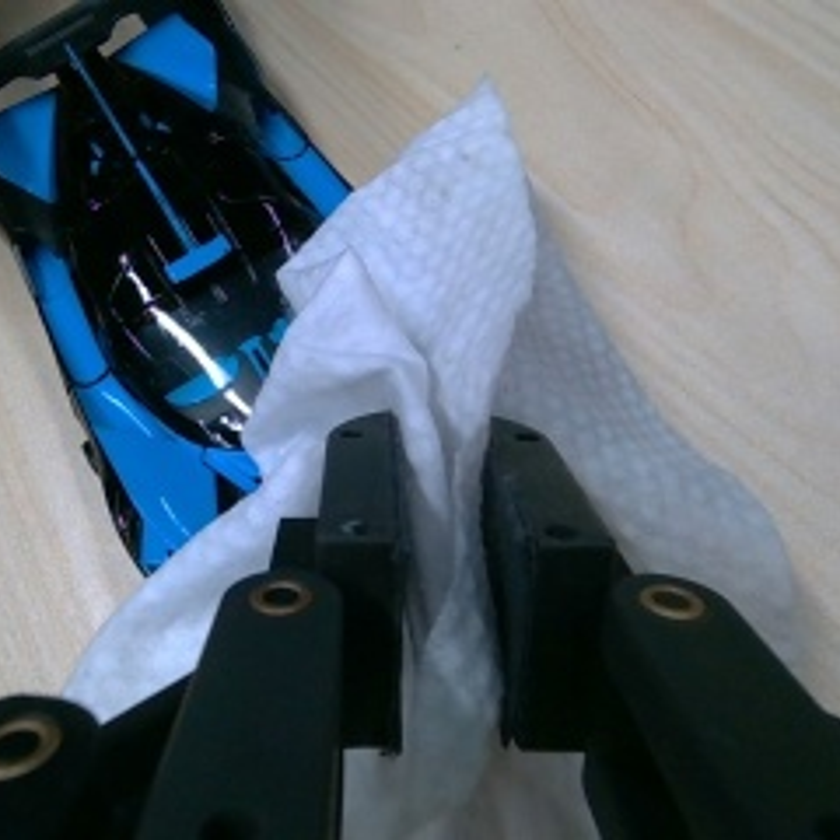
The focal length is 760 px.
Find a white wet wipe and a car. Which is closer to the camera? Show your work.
White wet wipe: at (404, 330), depth ≈ 9.6 cm
Car: at (141, 264), depth ≈ 15.1 cm
Depths: 9.6 < 15.1
Answer: white wet wipe
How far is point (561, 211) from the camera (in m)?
0.158
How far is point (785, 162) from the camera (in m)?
0.153
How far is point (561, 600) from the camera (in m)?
0.070
